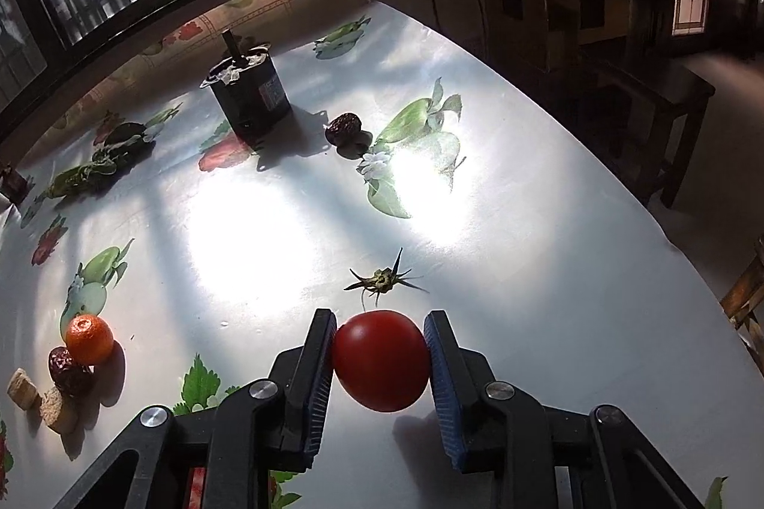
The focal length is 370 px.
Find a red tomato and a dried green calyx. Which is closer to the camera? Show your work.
Red tomato: pixel (381, 360), depth ≈ 9.8 cm
Dried green calyx: pixel (384, 279), depth ≈ 16.8 cm
Compare the depths: 9.8 < 16.8
Closer to the camera: red tomato
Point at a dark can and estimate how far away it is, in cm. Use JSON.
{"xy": [249, 98], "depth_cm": 27.6}
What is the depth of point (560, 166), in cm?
13.7
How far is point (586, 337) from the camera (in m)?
0.109
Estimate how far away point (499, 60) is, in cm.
129.4
